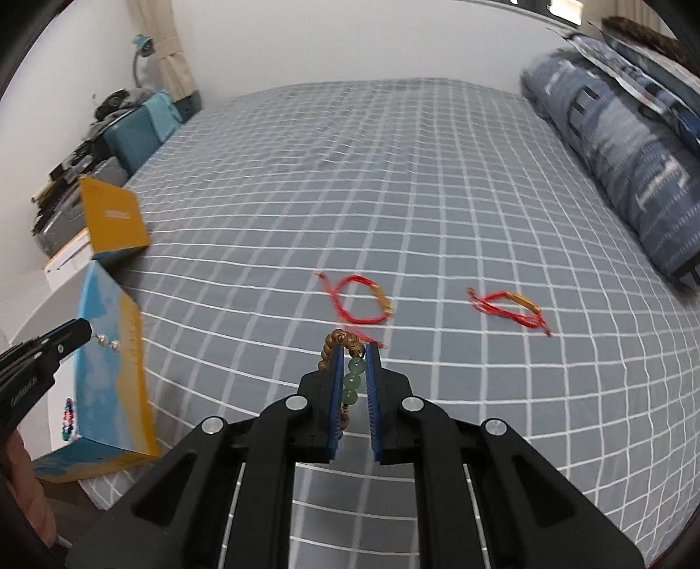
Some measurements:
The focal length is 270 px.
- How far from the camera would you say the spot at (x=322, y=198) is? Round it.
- 43 centimetres.
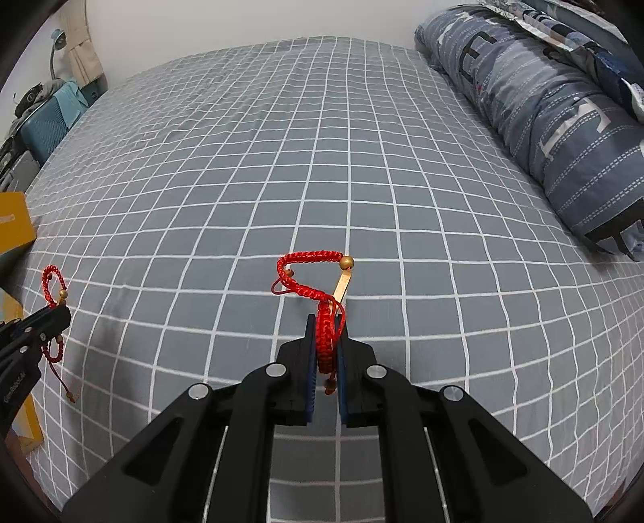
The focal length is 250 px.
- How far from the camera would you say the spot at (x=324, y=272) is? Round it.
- 21 centimetres.
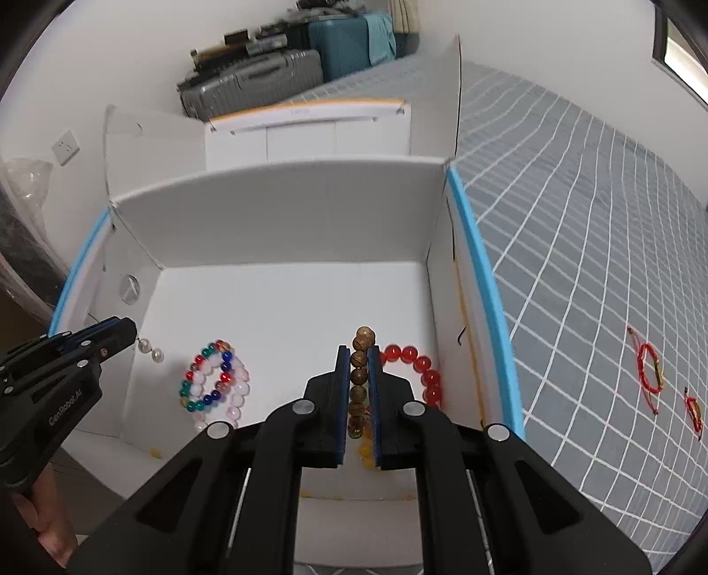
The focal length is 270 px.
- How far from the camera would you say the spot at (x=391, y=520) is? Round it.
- 15 centimetres.
